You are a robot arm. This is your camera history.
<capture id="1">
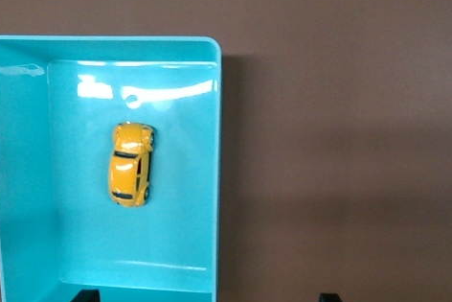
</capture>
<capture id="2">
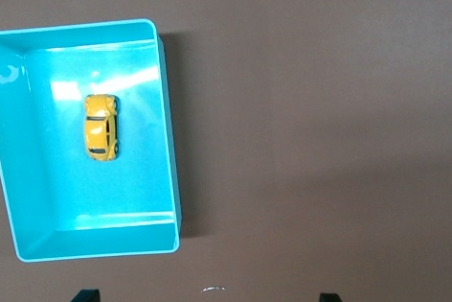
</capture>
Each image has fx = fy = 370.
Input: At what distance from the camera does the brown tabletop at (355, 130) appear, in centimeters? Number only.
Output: 60.7
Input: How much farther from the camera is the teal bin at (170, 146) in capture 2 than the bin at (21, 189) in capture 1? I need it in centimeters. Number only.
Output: 11.9
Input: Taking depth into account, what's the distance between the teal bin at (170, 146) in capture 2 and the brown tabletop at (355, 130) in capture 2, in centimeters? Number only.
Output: 30.0
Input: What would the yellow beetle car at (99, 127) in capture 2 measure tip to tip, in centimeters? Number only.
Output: 10.3
